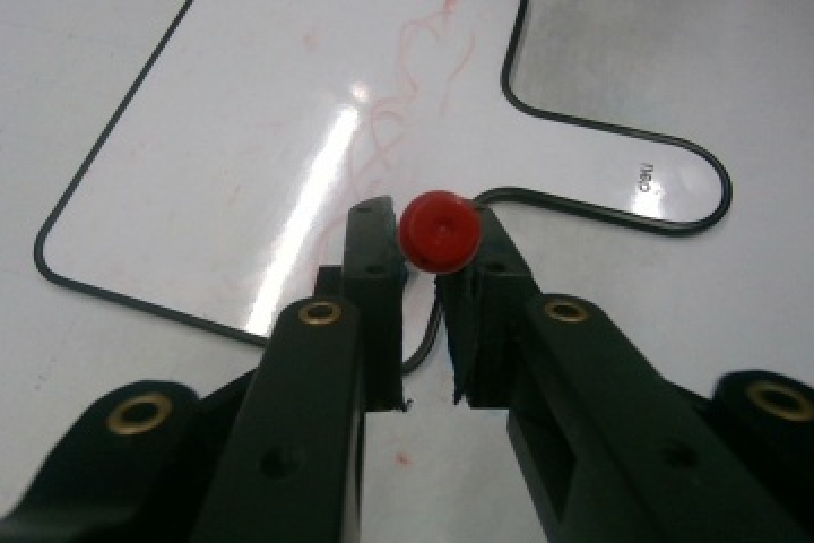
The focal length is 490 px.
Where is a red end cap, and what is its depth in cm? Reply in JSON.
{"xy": [439, 229], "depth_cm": 8.5}
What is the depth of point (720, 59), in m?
0.212
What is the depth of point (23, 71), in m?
0.234
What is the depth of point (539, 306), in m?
0.079
